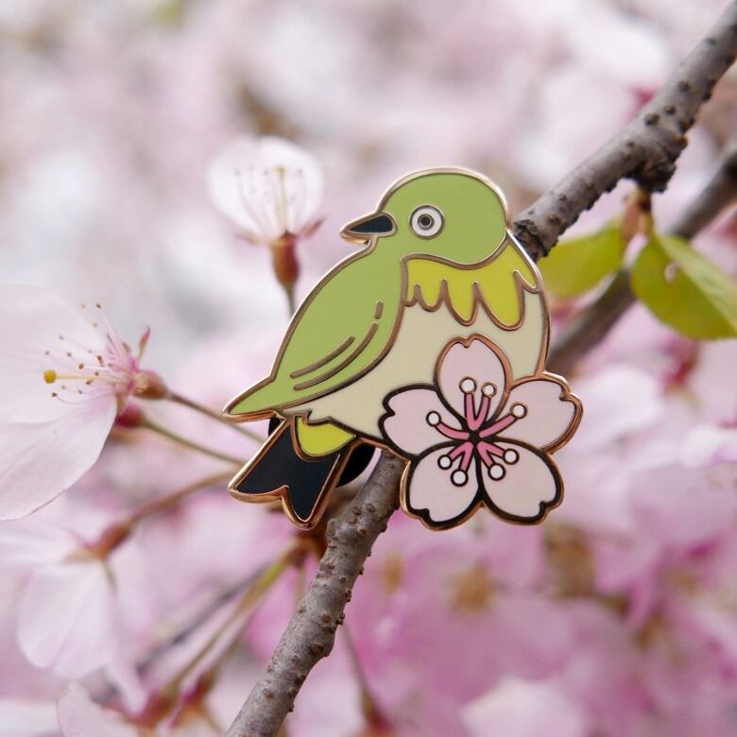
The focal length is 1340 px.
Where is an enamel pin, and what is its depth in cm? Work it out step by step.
Location: (418, 367)
Endpoints: (313, 525), (494, 185)
Size in the image = sqrt((494 - 313)**2 + (525 - 185)**2) = 385 px
Real size ~ 3.3 cm
Depth = focal length * real size / size in the image = 1340 * 3.3 / 385 = 11.5 cm
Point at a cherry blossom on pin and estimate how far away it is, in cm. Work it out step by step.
Location: (481, 437)
Endpoints: (400, 454), (579, 414)
Size in the image = sqrt((579 - 400)**2 + (454 - 414)**2) = 183 px
Real size ~ 1.6 cm
Depth = focal length * real size / size in the image = 1340 * 1.6 / 183 = 11.7 cm
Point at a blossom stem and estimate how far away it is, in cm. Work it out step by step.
Location: (145, 513)
Endpoints: (84, 553), (230, 471)
Size in the image = sqrt((230 - 84)**2 + (553 - 471)**2) = 167 px
Real size ~ 1.7 cm
Depth = focal length * real size / size in the image = 1340 * 1.7 / 167 = 13.6 cm
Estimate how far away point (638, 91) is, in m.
0.179
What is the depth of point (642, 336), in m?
0.173
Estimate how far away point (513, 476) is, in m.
0.115
